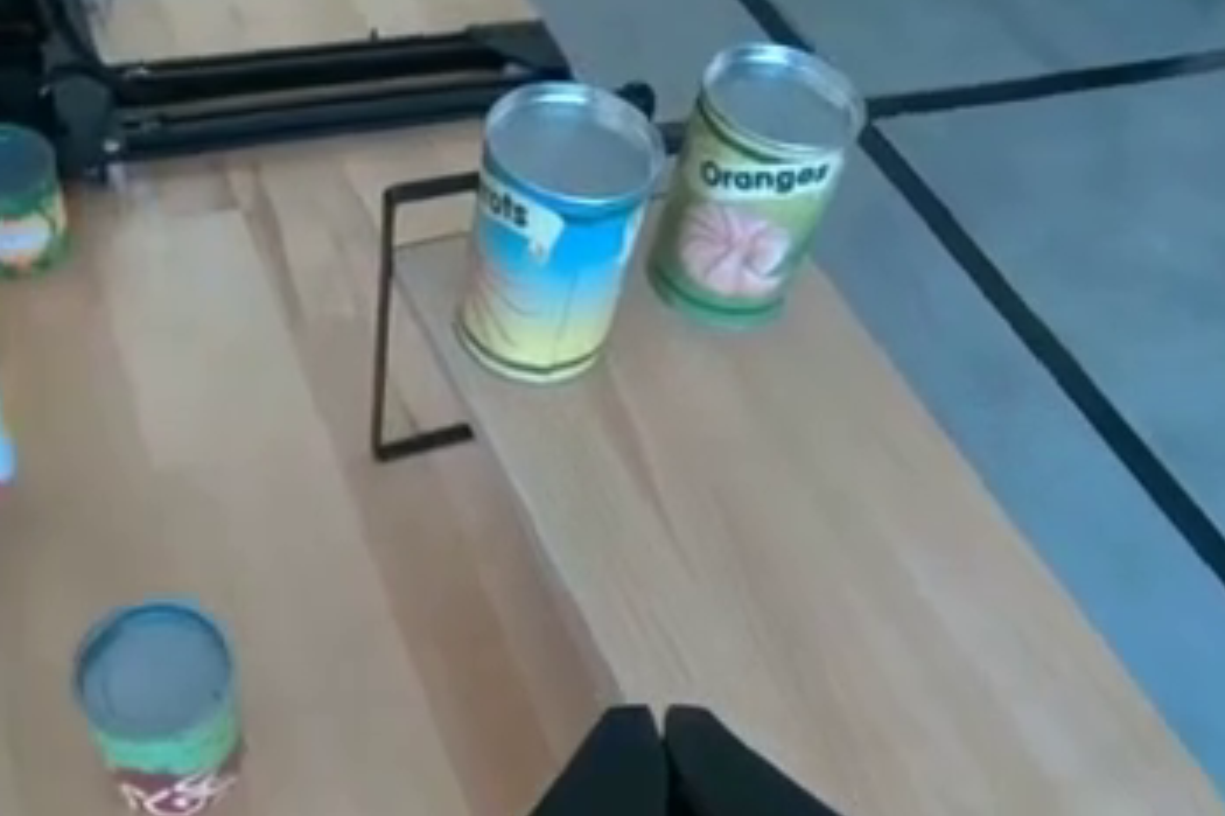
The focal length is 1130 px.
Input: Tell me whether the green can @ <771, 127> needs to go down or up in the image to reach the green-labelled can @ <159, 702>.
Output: down
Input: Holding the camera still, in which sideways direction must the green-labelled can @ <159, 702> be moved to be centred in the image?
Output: right
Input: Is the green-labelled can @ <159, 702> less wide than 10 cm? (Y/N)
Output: Y
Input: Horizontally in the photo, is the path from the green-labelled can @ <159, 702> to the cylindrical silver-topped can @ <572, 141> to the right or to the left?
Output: right
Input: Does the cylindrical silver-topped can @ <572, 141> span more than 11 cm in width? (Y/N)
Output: N
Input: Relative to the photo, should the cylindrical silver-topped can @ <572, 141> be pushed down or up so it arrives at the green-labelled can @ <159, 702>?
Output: down
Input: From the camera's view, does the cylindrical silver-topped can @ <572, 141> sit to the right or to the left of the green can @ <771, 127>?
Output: left
